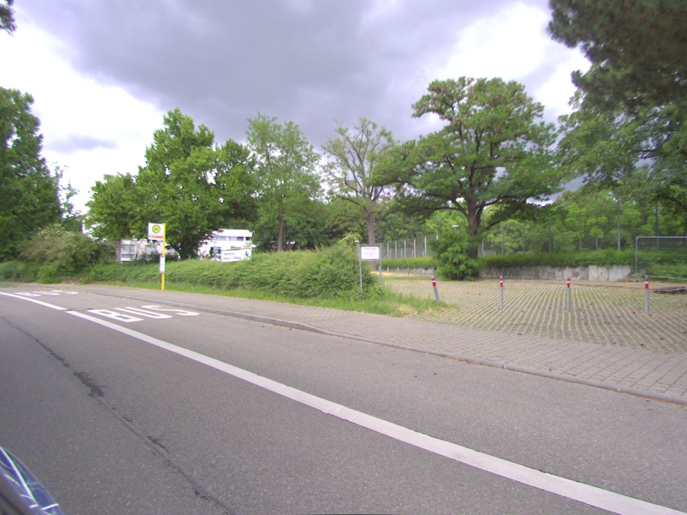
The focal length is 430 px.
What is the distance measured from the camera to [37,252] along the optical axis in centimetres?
3197

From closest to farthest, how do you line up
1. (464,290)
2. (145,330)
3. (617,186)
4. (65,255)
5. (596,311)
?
(145,330), (596,311), (464,290), (617,186), (65,255)

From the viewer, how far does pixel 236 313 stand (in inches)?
476

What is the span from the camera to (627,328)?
28.2 feet

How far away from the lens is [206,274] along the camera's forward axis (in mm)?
21266

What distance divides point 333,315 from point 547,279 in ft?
62.2

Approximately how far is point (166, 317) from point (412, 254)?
37751 millimetres

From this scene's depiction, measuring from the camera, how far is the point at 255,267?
18871mm

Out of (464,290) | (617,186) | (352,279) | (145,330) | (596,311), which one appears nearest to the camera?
(145,330)

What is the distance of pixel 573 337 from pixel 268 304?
9409 mm

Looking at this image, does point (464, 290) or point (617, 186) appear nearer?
point (464, 290)

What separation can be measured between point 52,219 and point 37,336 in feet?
142

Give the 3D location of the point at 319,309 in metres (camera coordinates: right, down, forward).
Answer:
(-0.69, 1.48, 12.55)

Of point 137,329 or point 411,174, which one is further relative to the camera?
point 411,174

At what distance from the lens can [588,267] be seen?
22.7m

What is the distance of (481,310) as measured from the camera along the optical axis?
11812 millimetres

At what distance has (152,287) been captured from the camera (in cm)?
2388

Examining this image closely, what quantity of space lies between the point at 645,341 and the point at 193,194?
26.2m

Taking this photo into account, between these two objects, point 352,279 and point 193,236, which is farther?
point 193,236

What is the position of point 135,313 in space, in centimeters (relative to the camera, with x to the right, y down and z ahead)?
(-630, 167, 1320)

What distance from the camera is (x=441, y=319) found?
33.9 feet

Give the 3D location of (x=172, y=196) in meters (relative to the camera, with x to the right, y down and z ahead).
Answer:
(-10.99, -3.83, 27.90)

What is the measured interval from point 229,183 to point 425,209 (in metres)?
13.3
